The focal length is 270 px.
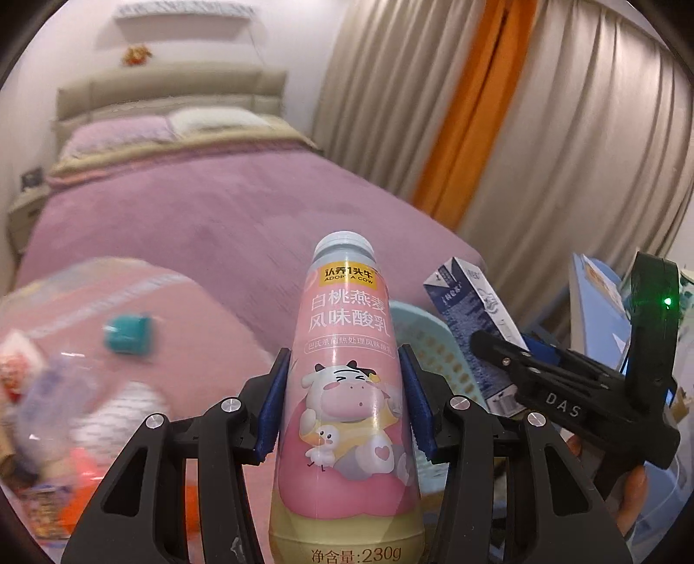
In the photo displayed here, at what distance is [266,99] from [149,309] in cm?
213.7

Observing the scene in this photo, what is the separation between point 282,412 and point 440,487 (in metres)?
0.202

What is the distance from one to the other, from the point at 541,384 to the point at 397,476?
0.104 metres

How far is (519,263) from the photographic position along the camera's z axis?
1358mm

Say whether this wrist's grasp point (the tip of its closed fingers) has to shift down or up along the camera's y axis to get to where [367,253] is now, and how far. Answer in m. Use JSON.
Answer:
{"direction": "up", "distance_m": 0.053}

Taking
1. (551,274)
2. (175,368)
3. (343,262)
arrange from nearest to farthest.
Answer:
(343,262)
(175,368)
(551,274)

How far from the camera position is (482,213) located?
1.436m

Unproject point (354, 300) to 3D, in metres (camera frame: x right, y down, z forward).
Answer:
(0.003, 0.005, 0.106)

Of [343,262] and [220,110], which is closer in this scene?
[343,262]

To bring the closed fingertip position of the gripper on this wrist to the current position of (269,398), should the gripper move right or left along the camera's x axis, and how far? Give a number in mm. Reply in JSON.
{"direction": "left", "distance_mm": 25}

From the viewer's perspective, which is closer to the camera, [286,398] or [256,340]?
[286,398]

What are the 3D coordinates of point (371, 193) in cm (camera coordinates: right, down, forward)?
(11.4, -46.4, 125.1)

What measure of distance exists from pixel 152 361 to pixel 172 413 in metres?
0.056

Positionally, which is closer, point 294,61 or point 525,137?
point 525,137

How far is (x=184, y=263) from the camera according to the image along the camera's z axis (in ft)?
1.800

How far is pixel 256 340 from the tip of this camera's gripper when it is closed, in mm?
150

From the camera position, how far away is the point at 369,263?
13.0cm

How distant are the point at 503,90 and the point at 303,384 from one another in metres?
1.823

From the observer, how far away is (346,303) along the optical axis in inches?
4.11

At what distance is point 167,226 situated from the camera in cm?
63.9

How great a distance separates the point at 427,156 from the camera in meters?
1.557

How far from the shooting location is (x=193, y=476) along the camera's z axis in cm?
10.8

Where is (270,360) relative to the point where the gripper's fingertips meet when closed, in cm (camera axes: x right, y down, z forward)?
(-7.2, 3.3, 10.6)

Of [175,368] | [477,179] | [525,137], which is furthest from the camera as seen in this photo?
[477,179]

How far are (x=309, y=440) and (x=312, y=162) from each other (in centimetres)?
159.2

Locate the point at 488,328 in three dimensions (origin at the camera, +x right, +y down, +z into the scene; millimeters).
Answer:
(100, 29, 170)

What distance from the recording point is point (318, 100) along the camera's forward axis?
2041 millimetres
